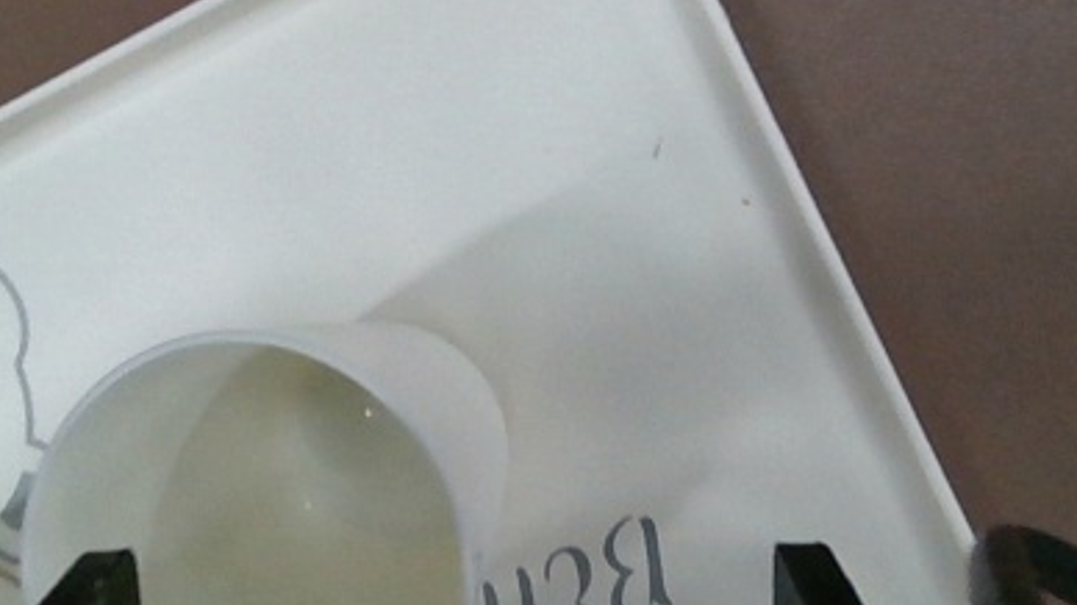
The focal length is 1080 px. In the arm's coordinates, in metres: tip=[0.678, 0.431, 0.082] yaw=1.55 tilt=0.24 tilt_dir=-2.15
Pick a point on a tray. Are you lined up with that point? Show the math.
Tray: pixel (478, 117)
Where the gripper would land: (548, 434)
Gap right in the image ≈ -0.015 m
Gap up in the image ≈ 0.073 m
Image right, in the arm's axes = (cos(yaw), sin(yaw)) = (cos(1.55), sin(1.55)) = (0.021, 1.000)
Image up, in the arm's axes = (-sin(yaw), cos(yaw)) = (-1.000, 0.021)
Move = gap right · image right + gap up · image up = -0.015 · (0.021, 1.000) + 0.073 · (-1.000, 0.021) = (-0.073, -0.013) m
Goal = tip + move = (0.678, 0.431) + (-0.073, -0.013) = (0.605, 0.418) m
Length of the move = √((-0.073)² + (-0.013)²) = 0.074 m
Lined up (within 0.02 m)? 0.074 ≥ 0.02, so no
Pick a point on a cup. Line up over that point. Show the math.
Cup: pixel (301, 484)
Where the gripper would land: (548, 434)
Gap right in the image ≈ -0.055 m
Gap up in the image ≈ -0.010 m
Image right, in the arm's axes = (cos(yaw), sin(yaw)) = (cos(1.55), sin(1.55)) = (0.021, 1.000)
Image up, in the arm's axes = (-sin(yaw), cos(yaw)) = (-1.000, 0.021)
Move = gap right · image right + gap up · image up = -0.055 · (0.021, 1.000) + (-0.010) · (-1.000, 0.021) = (0.009, -0.055) m
Goal = tip + move = (0.678, 0.431) + (0.009, -0.055) = (0.687, 0.376) m
Length of the move = √(0.009² + (-0.055)²) = 0.056 m
Lined up already (within 0.02 m)? 0.056 ≥ 0.02, so no
